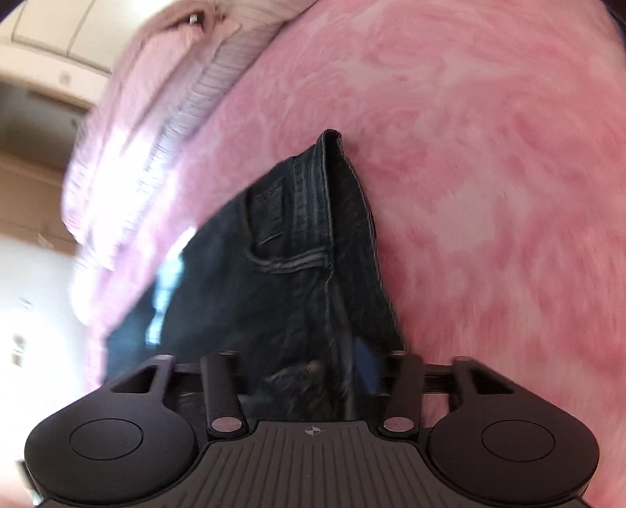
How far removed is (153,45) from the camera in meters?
0.307

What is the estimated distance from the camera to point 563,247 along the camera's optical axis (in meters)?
0.103

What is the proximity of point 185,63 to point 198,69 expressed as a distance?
1.02 inches

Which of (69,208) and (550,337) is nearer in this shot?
(550,337)

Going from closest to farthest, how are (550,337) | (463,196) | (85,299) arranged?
1. (550,337)
2. (463,196)
3. (85,299)

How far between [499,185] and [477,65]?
10.7 centimetres

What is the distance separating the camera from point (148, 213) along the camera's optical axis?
2.119 ft

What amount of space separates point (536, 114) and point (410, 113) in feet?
0.312

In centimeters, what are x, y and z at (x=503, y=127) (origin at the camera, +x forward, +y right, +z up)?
(13.5, 11.5, 8.7)

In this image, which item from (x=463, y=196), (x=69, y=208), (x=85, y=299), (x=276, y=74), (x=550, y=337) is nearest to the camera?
(x=550, y=337)

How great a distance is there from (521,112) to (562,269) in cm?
10.1

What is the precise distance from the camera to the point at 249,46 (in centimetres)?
34.8

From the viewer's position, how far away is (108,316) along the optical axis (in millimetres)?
812

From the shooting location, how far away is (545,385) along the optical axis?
9.3cm

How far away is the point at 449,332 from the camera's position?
0.445 feet

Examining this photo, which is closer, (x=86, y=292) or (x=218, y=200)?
(x=218, y=200)

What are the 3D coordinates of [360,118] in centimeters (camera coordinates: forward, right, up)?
(22.2, 3.9, 12.9)

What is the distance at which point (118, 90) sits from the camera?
1.272 ft

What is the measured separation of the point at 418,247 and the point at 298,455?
0.139 metres

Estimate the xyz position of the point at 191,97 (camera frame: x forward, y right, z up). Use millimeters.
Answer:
(417, -215, 304)

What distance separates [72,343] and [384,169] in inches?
87.63

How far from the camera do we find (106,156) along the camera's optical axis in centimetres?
50.0

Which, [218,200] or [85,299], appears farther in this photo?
[85,299]
